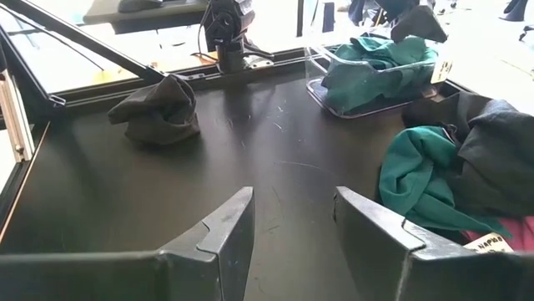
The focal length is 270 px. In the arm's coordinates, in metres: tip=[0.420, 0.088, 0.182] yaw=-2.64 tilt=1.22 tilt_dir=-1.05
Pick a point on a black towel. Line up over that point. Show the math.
Black towel: at (158, 109)
Going straight down, the gripper lands: below the picture
Gap right in the picture ≈ -0.180 m
Gap up in the picture ≈ 0.263 m
Picture right, in the arm's axes = (cos(yaw), sin(yaw)) = (cos(-2.64), sin(-2.64)) = (-0.877, -0.481)
Picture up, in the arm's axes = (-sin(yaw), cos(yaw)) = (0.481, -0.877)
Move = gap right * picture right + gap up * picture up = -0.180 * (-0.877, -0.481) + 0.263 * (0.481, -0.877) = (0.284, -0.144) m
New position = tip + move = (0.420, 0.088) + (0.284, -0.144) = (0.704, -0.056) m
Length of the move = sqrt(0.284^2 + (-0.144)^2) = 0.318 m
Already lined up (within 0.02 m)? 0.318 >= 0.02, so no
